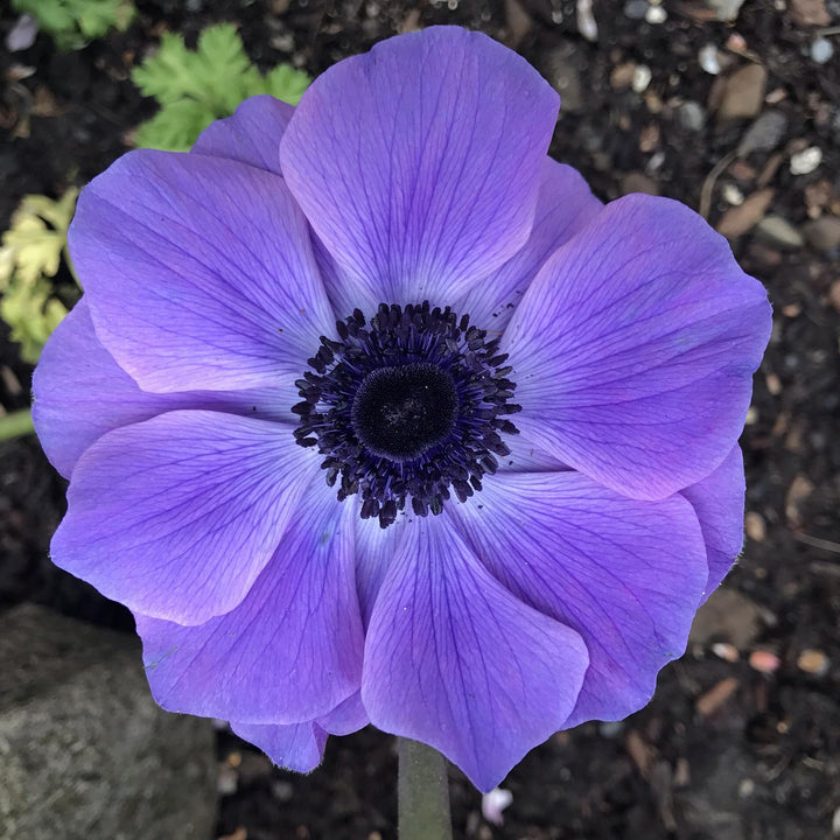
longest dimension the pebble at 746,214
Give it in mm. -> 10 mm
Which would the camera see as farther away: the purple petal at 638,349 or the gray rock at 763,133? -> The gray rock
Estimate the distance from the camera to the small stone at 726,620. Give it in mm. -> 199 mm
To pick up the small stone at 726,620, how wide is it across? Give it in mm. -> 10 mm
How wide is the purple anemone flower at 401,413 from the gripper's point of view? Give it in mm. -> 78 mm
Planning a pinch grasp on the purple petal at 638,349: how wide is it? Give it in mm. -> 30 mm
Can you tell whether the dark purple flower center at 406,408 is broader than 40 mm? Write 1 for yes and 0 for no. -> 0
